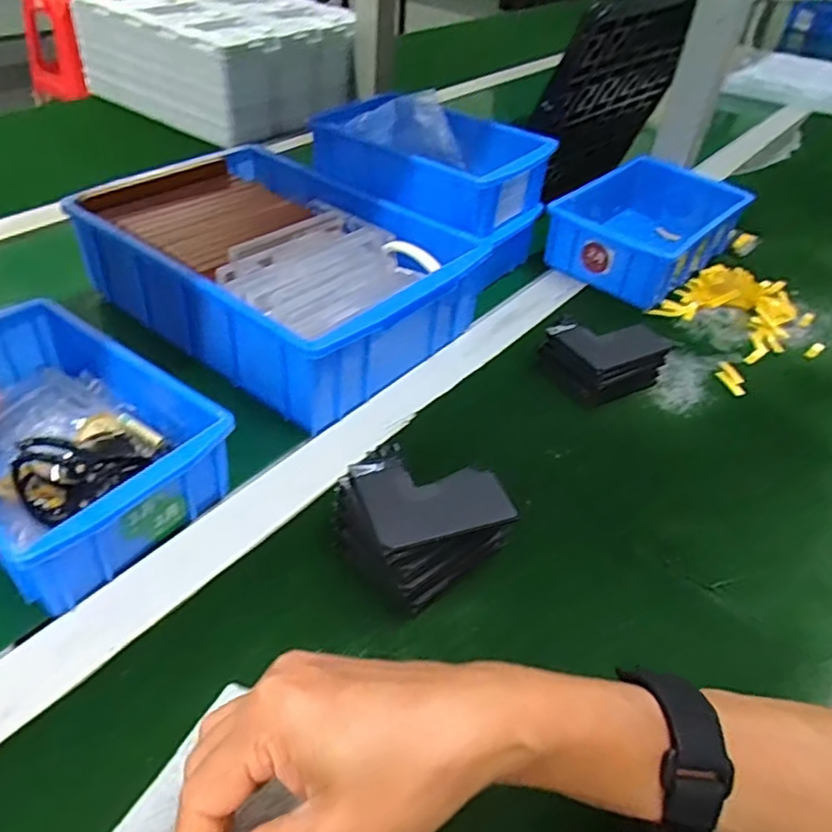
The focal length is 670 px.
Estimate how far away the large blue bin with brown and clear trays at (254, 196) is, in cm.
55.5
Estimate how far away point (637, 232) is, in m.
0.679
